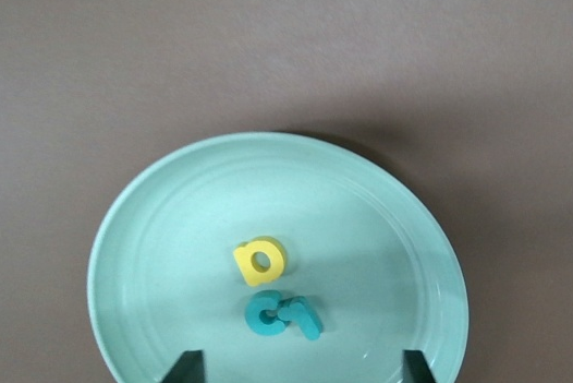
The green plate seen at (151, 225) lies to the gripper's left.
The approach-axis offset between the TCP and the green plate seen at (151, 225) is 6.2cm.
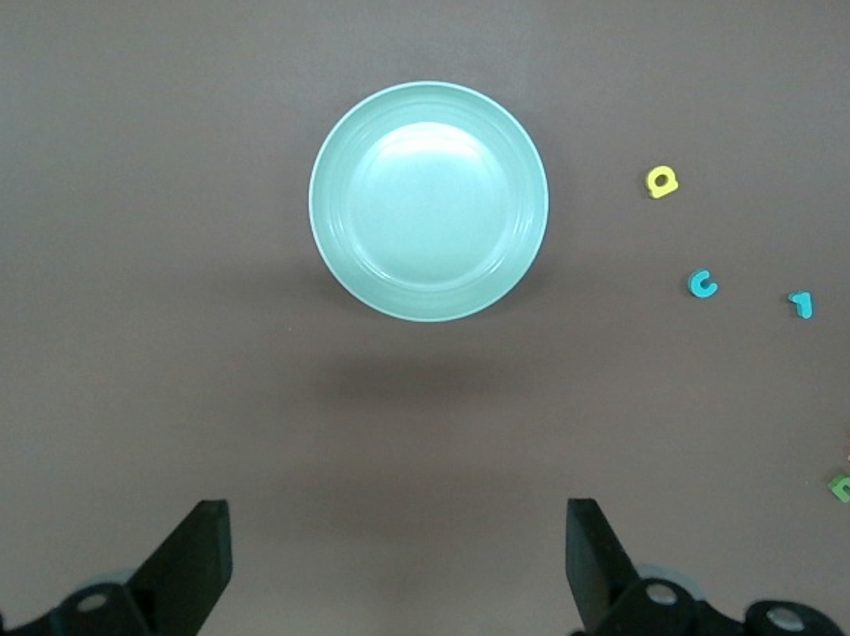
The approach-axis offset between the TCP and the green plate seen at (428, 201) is 33.8cm.
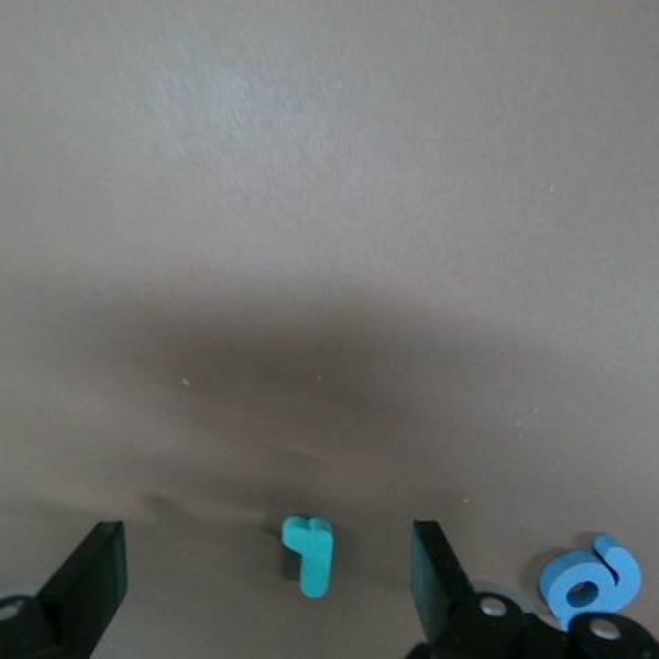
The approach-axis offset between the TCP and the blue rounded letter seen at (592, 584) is 1.7cm.
